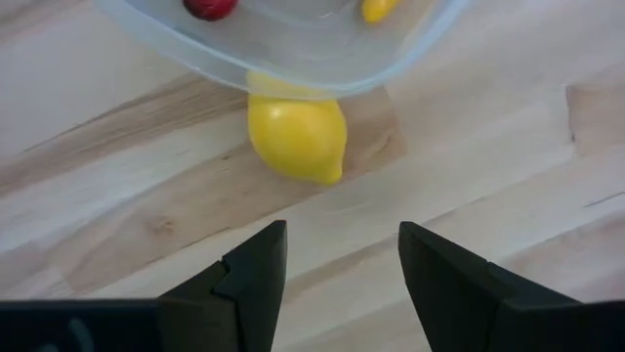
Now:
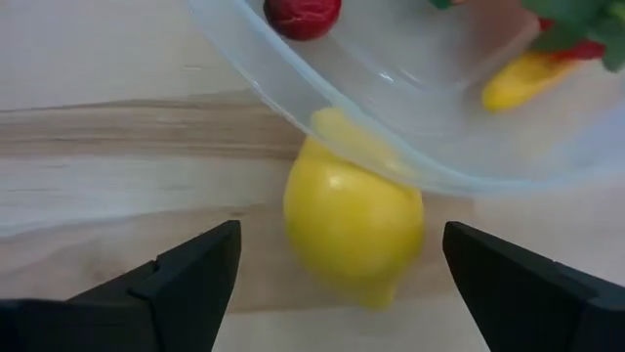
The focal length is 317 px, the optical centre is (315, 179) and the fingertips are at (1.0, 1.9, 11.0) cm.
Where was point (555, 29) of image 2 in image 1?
out of view
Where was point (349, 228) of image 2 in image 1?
[294, 139]
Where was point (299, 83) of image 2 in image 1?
[220, 61]
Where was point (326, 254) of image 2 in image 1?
[288, 160]
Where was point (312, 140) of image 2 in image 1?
[251, 92]
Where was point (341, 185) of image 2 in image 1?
[281, 114]
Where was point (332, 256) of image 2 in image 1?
[291, 160]
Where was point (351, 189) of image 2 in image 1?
[288, 115]
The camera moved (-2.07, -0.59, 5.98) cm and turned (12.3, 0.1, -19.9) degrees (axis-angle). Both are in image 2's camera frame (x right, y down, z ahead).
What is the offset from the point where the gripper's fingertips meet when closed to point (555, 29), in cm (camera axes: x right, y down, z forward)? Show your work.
In image 1: out of view, so can't triangulate
Depth ≈ 9.4 cm
Right of the camera = (x - centre x) · depth / focal length = (555 - 315) · 9.4 / 317 = 7.1 cm
Down from the camera = (y - centre y) · depth / focal length = (29 - 179) · 9.4 / 317 = -4.4 cm
Offset = (right, down, depth) - fingertips = (7.1, -4.4, 9.4) - (1.0, 1.9, 11.0) = (6.1, -6.3, -1.6) cm
Between the fingers? no
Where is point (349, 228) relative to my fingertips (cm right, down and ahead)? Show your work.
In image 1: (294, 139)
Lens distortion: small
Without the rotation = (294, 139) rotated by (-12.3, -0.1, 19.9) degrees = (297, 201)
Parallax in x = 297 - 349 = -52 px
Pixels from centre = 297 - 315 = -18 px
Depth = (focal length · move right - pixels from centre · move ahead) / parallax = (317 · (-2.07) - (-18) · 5.98) / (-52) = (-656.19 - (-107.64)) / (-52) = -548.55 / (-52) = 10.5 cm
Right of the camera = (x - centre x) · depth / focal length = (349 - 315) · 10.5 / 317 = 1.1 cm
Down from the camera = (y - centre y) · depth / focal length = (228 - 179) · 10.5 / 317 = 1.6 cm
Offset = (right, down, depth) - fingertips = (1.1, 1.6, 10.5) - (1.0, 1.9, 11.0) = (0.1, -0.3, -0.5) cm
Between the fingers? yes
